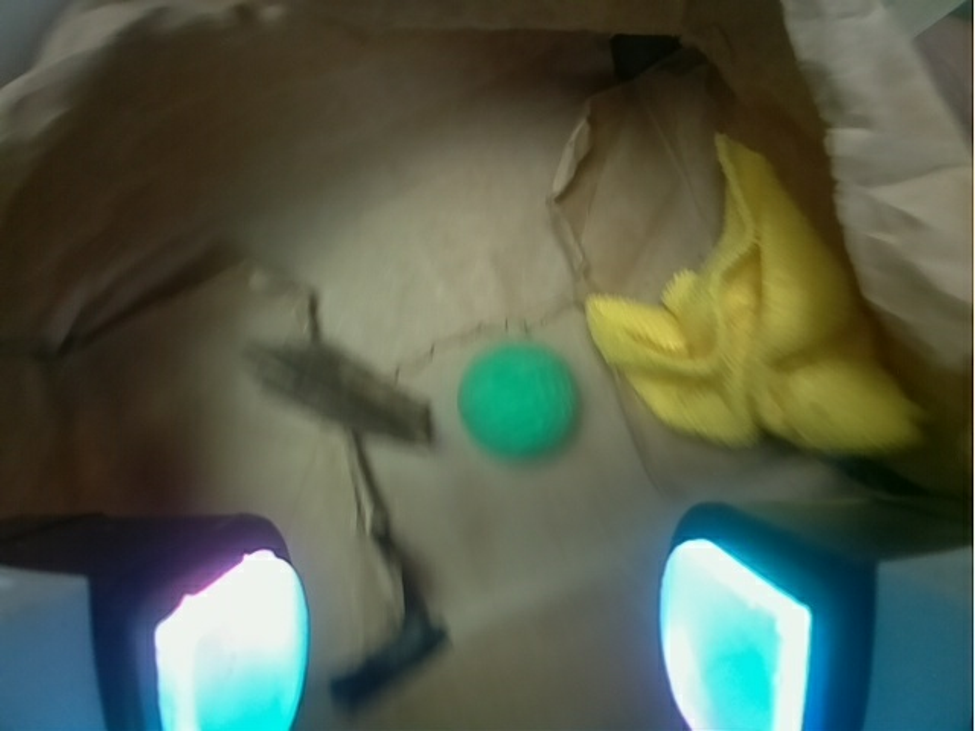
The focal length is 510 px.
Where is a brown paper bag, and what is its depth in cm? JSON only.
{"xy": [383, 92], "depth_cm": 16.6}
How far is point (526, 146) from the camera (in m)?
0.179
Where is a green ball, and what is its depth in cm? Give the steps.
Position in the image: (518, 399)
Edge pixels: (464, 420), (575, 383)
Size in pixels = √((575 − 464)² + (420 − 383)²) = 117 px
Physical size ≈ 4.2 cm
Distance from the camera = focal length × physical size ÷ size in pixels = 510 × 4.2 ÷ 117 = 18.3 cm
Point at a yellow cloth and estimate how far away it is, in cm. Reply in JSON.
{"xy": [762, 343], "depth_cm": 13.9}
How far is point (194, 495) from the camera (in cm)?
18.7
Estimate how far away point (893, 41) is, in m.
0.079
